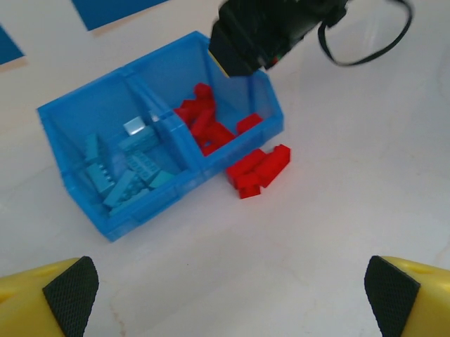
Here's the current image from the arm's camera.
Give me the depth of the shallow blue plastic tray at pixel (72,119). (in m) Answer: 0.461 m.
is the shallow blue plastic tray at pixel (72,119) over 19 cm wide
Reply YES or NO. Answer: YES.
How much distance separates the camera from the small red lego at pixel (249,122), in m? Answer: 0.449 m.
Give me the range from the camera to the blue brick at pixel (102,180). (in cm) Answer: 42.5 cm.
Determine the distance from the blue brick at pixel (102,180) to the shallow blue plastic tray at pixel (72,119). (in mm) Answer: 127 mm.
